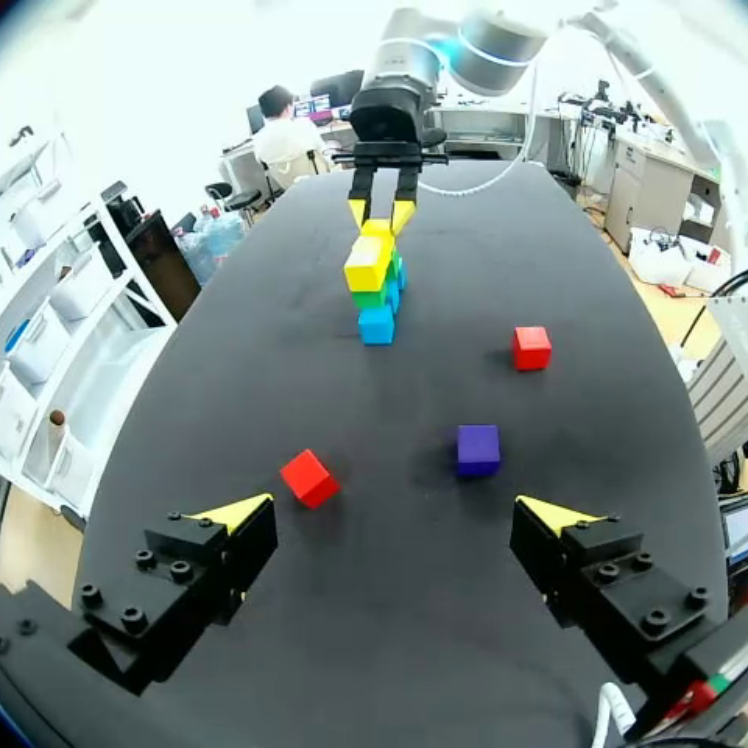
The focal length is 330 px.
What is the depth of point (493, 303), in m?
0.366
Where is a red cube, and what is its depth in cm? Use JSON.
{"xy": [310, 476], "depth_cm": 23.6}
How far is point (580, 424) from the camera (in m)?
0.259
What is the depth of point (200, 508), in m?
0.255
